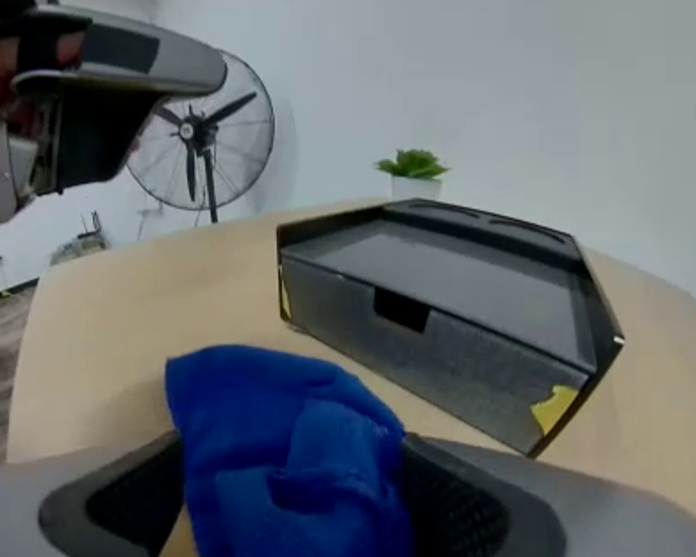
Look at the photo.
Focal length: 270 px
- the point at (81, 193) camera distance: 163.8 centimetres
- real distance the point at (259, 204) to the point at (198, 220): 89.8 centimetres
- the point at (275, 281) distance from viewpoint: 28.8 centimetres
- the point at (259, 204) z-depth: 140.7 centimetres
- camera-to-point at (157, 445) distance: 7.4 centimetres
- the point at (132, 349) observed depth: 16.2 centimetres
